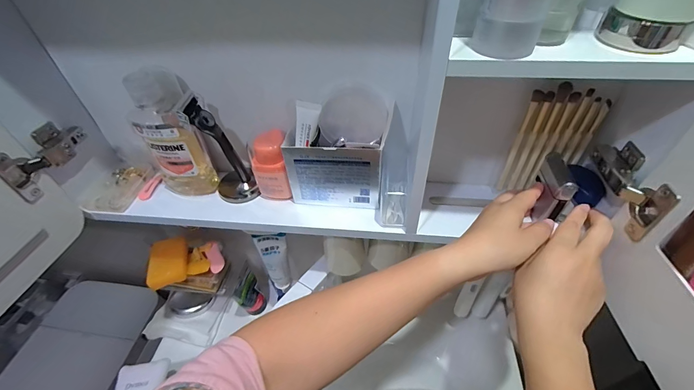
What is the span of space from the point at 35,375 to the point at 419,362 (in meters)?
1.22

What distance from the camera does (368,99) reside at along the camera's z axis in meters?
0.39

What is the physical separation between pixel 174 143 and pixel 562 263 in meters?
0.45

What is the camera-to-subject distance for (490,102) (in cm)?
38.3

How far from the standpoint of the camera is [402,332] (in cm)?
69.4

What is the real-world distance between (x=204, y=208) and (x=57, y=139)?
0.620 feet

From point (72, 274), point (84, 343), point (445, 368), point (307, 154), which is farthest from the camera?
point (72, 274)

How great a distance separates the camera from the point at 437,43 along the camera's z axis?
23.8 cm

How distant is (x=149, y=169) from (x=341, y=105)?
32.3 cm

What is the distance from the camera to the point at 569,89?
1.091 feet

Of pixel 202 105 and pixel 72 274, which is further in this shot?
pixel 72 274

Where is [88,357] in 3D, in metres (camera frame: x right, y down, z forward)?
(-0.860, 0.541, 1.052)

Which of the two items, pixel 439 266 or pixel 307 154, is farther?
pixel 307 154

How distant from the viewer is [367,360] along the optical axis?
27.56 inches

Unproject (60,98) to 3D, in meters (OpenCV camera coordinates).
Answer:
(-0.414, -0.140, 0.458)

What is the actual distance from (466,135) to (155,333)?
0.72 metres

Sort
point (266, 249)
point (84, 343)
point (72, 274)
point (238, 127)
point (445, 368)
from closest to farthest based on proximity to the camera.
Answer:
point (238, 127) → point (266, 249) → point (445, 368) → point (84, 343) → point (72, 274)

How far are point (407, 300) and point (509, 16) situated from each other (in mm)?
246

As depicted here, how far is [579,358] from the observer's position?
278mm

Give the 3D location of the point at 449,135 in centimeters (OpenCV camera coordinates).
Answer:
(13.4, -7.7, 41.5)

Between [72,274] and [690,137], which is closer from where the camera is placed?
[690,137]

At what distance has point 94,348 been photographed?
1.06 metres

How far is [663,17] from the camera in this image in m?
0.23
